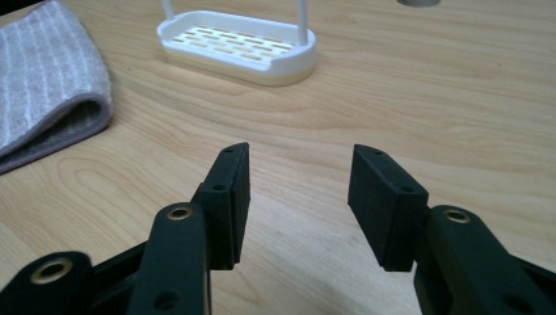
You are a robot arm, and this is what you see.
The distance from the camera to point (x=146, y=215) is 17.0 cm.
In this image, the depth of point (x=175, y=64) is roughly 29.0 cm.
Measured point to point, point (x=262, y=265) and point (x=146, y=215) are 7.8 cm apart.
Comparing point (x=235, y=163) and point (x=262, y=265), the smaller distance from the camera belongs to point (x=235, y=163).
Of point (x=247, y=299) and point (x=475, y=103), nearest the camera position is point (x=247, y=299).
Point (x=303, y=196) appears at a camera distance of 17.0 cm.
